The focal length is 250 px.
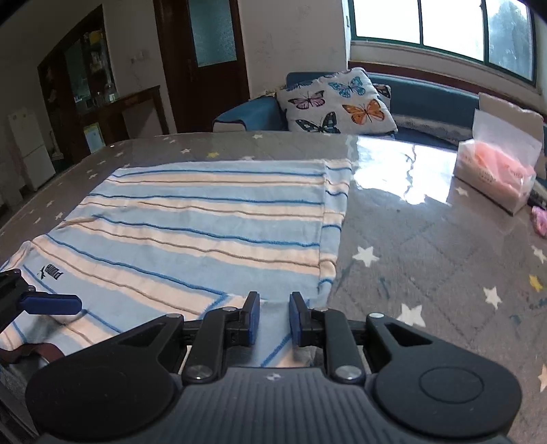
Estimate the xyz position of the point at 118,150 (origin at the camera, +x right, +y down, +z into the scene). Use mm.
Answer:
(-444, -252, 603)

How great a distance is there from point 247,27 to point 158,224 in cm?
193.3

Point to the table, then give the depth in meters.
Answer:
[427,246], 0.211 meters

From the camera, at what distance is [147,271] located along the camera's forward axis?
0.220 m

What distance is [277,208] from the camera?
28.0 centimetres

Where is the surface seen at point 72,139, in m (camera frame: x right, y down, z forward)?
(-3.037, -1.494, 2.751)

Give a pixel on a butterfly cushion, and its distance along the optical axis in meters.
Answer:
[337, 106], 1.230 meters

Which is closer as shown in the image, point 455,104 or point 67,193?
point 67,193

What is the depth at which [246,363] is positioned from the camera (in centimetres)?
14.5

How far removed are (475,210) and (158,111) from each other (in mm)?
2634

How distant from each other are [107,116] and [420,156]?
7.102ft

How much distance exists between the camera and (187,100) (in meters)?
2.135

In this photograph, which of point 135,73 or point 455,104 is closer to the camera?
point 455,104

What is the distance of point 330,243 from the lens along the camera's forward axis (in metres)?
0.226

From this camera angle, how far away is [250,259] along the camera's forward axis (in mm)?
223

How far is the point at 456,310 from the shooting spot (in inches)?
6.06

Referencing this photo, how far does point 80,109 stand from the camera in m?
2.999

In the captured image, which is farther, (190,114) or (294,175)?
(190,114)

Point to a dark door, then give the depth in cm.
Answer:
(202, 61), 197.7 cm

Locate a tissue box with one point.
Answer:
(496, 178)

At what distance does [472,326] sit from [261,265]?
184 mm
